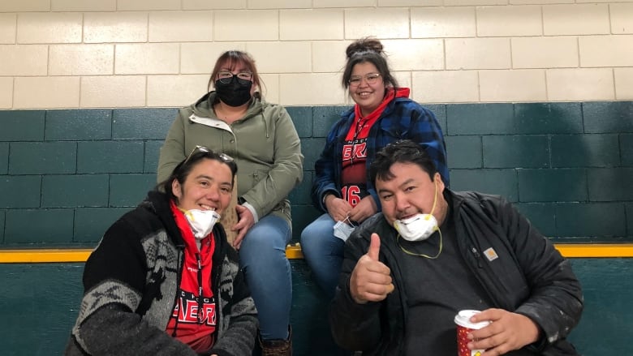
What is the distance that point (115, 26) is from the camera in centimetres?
292

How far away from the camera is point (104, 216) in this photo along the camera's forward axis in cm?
277

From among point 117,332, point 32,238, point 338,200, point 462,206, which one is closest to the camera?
point 117,332

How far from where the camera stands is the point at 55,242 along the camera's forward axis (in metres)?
2.74

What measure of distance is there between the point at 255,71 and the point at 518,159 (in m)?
1.79

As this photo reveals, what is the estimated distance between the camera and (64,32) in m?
2.91

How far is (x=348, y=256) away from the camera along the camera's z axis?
1380 mm

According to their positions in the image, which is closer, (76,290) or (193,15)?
(76,290)

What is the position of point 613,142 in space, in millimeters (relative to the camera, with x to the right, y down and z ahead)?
(1911, -229, 2750)

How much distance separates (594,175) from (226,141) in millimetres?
2326

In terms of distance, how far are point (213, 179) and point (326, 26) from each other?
187 centimetres

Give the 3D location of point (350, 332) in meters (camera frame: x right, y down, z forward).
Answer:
(0.10, 0.44, 1.22)

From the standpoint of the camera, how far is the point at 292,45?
9.47 feet

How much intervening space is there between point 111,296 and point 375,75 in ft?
4.66

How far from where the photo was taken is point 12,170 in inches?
110

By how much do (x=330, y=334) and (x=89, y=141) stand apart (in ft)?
6.66

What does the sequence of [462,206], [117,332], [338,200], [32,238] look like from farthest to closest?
[32,238] → [338,200] → [462,206] → [117,332]

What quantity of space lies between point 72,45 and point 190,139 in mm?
1575

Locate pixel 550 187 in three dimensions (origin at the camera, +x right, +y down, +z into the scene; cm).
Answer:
(150, 6, 274)

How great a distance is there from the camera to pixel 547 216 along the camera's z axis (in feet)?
8.95

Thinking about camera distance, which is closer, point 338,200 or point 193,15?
point 338,200

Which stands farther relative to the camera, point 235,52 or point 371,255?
point 235,52

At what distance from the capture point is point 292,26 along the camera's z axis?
2895 mm
